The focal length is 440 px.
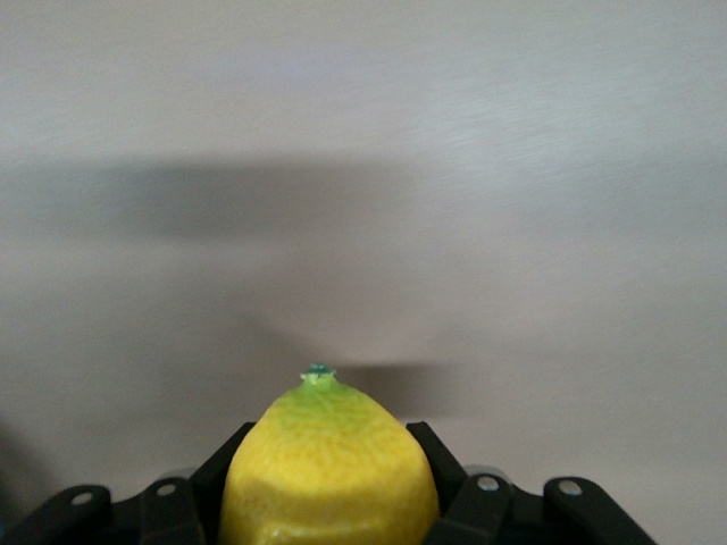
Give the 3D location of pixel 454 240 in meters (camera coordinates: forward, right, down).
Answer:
(0.181, 0.037, -0.014)

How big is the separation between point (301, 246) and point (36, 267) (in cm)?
11.2

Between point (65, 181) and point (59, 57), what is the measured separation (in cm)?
4.6

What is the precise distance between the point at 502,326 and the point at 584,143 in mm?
81

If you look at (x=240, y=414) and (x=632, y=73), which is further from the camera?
(x=240, y=414)

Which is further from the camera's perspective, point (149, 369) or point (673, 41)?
point (149, 369)

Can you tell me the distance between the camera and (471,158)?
173 mm

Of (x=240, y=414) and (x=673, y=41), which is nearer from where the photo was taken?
(x=673, y=41)

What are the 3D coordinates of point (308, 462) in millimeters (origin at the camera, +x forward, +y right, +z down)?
(106, -14, 46)

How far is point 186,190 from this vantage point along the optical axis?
176 mm

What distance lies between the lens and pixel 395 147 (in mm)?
172

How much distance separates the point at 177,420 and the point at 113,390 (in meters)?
0.032

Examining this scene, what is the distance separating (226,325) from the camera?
19.0 centimetres

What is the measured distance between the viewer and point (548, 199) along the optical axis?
177 mm

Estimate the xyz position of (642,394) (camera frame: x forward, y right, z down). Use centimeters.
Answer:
(19.8, 12.6, 5.5)

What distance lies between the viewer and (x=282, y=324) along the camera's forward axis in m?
0.190

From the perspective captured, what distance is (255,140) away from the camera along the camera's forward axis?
17.1 centimetres

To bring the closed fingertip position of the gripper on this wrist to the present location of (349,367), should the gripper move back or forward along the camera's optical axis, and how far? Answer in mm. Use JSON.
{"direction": "forward", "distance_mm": 31}

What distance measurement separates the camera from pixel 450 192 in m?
0.176

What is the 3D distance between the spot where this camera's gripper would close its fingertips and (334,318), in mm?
48

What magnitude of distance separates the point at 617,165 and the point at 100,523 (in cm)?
20.3

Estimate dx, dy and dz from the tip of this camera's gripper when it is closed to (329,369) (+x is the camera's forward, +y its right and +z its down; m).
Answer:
(-0.027, 0.000, -0.030)

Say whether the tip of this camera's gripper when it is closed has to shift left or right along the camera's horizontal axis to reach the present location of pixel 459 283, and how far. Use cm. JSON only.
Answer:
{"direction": "right", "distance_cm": 5.0}

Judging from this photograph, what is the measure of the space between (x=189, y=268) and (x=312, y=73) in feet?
0.305

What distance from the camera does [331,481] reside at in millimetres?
103
